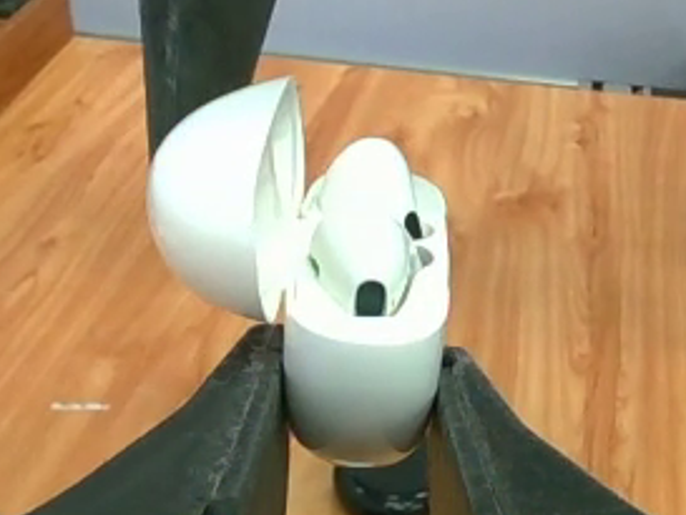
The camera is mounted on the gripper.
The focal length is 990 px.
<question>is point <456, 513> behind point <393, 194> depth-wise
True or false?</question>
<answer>False</answer>
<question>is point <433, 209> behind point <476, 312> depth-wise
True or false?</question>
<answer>False</answer>
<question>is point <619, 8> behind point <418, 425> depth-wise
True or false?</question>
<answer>True</answer>
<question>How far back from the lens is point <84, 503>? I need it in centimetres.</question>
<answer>Approx. 8.4 centimeters</answer>
